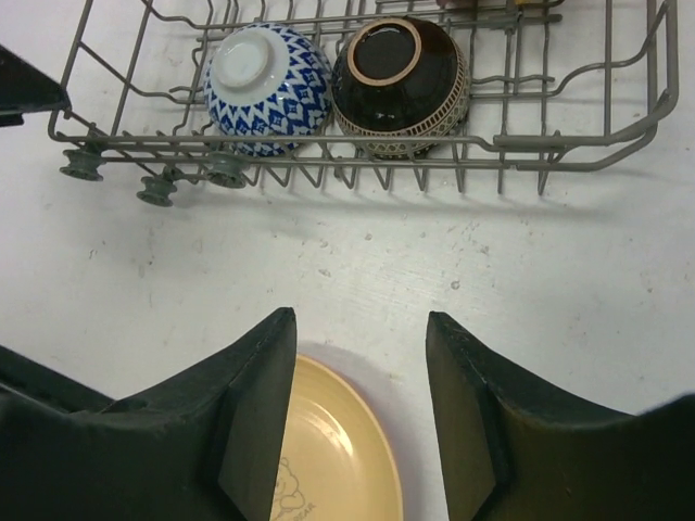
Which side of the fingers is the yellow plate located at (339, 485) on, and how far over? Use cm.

left: 1.7 cm

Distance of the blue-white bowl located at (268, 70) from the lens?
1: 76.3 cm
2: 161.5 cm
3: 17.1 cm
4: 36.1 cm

4

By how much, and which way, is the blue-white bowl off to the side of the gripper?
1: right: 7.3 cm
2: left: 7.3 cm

2

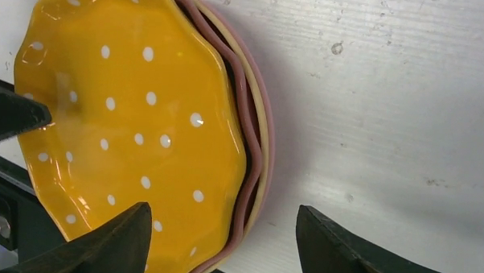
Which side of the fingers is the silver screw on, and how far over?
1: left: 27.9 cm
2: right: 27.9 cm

1

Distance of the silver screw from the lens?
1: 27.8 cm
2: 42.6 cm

2

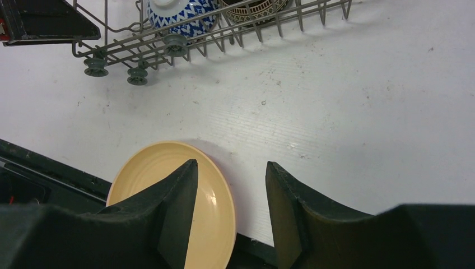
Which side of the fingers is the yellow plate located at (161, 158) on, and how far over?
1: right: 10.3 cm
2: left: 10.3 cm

2

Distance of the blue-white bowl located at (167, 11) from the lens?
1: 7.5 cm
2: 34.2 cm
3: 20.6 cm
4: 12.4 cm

2

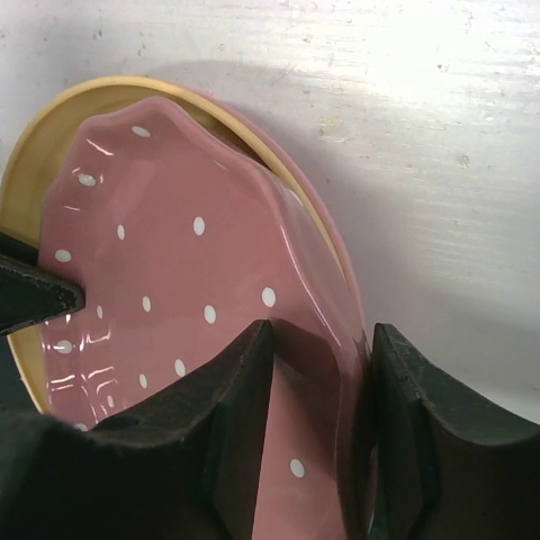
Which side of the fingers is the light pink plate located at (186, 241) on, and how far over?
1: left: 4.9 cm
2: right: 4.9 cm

1

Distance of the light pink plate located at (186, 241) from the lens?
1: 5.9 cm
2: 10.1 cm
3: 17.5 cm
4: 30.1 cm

3

